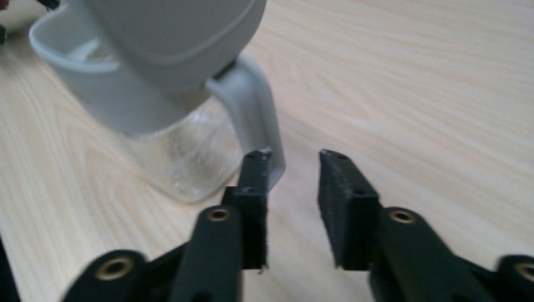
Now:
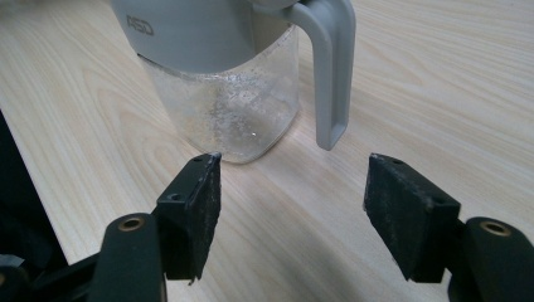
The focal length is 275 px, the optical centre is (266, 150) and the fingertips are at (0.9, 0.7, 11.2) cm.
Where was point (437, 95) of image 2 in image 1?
[382, 129]
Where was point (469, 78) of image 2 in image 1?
[413, 112]
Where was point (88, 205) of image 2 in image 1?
[48, 247]
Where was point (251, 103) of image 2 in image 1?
[203, 145]
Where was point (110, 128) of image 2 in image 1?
[75, 167]
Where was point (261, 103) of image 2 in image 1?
[213, 144]
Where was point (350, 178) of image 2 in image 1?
[295, 214]
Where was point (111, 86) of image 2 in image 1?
[80, 123]
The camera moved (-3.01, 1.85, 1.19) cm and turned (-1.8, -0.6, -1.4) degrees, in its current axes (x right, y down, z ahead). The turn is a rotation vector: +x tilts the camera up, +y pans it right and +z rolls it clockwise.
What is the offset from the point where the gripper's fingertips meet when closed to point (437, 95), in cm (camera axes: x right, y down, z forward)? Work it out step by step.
Same point in image 1: (382, 129)
Lens distortion: small
Corrected for the turn = (382, 129) rotated by (1.8, 0.6, 1.4) degrees = (386, 123)
Disparity in x = 386 - 437 = -51 px
Pixels from centre = 386 - 266 = 120 px
Depth = (focal length × move right - pixels from centre × move ahead) / disparity = (275 × (-3.01) - 120 × 1.19) / (-51) = (-827.75 - 142.8) / (-51) = -970.55 / (-51) = 19.0 cm
Right of the camera = (x - centre x) × depth / focal length = (437 - 266) × 19.0 / 275 = 11.8 cm
Down from the camera = (y - centre y) × depth / focal length = (95 - 150) × 19.0 / 275 = -3.8 cm
Offset = (right, down, depth) - fingertips = (11.8, -3.8, 19.0) - (0.9, 0.7, 11.2) = (10.9, -4.5, 7.8) cm
If I closed now, would that point be between the fingertips? no
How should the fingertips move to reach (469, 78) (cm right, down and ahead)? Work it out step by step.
Same point in image 1: (413, 112)
Lens distortion: small
Corrected for the turn = (413, 112) rotated by (1.8, 0.6, 1.4) degrees = (418, 107)
Disparity in x = 418 - 469 = -51 px
Pixels from centre = 418 - 266 = 152 px
Depth = (focal length × move right - pixels from centre × move ahead) / disparity = (275 × (-3.01) - 152 × 1.19) / (-51) = (-827.75 - 180.88) / (-51) = -1008.63 / (-51) = 19.8 cm
Right of the camera ≈ 14.8 cm
Down from the camera ≈ -5.3 cm
Offset = (right, down, depth) - fingertips = (14.8, -5.3, 19.8) - (0.9, 0.7, 11.2) = (13.9, -6.0, 8.6) cm
If I closed now, would that point be between the fingertips? no
